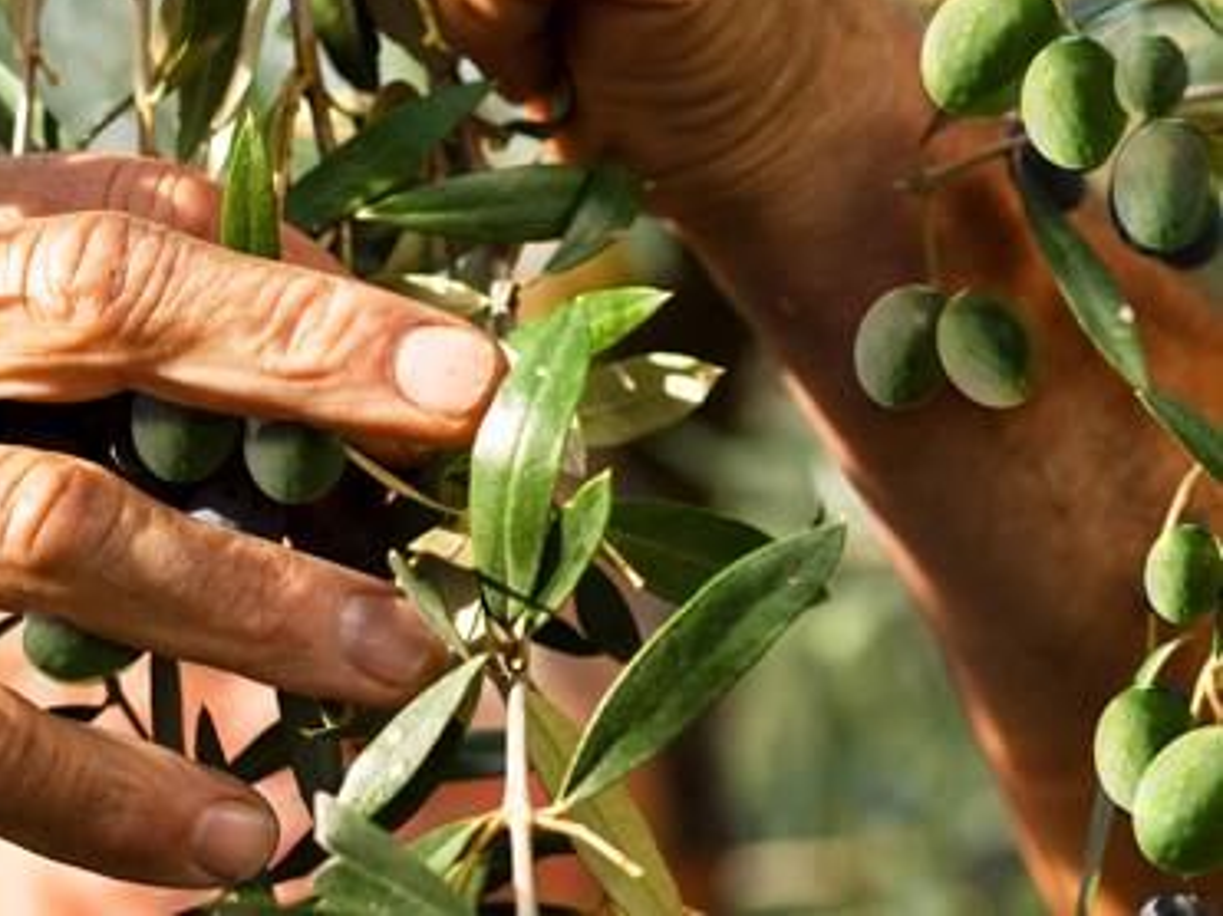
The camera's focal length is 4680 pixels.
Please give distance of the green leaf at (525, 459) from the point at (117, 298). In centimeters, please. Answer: 7 centimeters
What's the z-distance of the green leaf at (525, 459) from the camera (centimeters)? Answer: 65 centimeters
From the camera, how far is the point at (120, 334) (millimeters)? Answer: 688 millimeters
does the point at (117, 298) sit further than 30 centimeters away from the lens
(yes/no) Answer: Yes
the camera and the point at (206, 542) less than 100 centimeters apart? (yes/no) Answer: Yes
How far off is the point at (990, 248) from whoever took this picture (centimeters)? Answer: 91 centimeters
